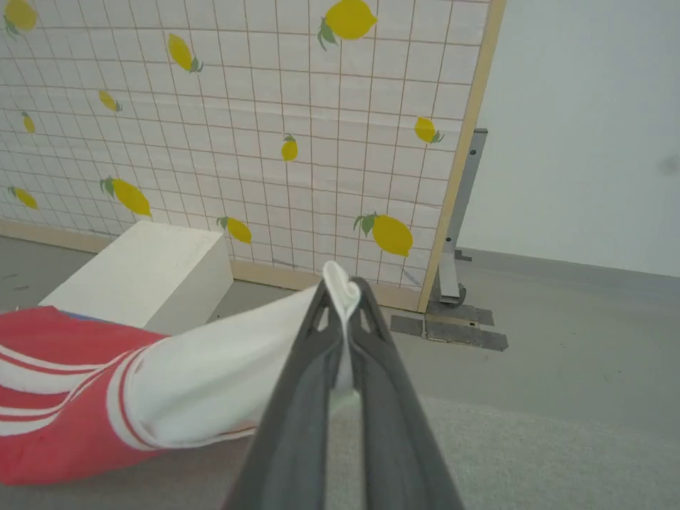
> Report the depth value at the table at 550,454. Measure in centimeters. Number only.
23.1
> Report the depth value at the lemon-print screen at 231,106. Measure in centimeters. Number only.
60.1
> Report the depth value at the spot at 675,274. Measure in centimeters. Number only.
82.2
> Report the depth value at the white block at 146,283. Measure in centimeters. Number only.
64.7
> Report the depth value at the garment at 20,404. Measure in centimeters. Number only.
19.2
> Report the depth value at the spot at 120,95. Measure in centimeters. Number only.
62.7
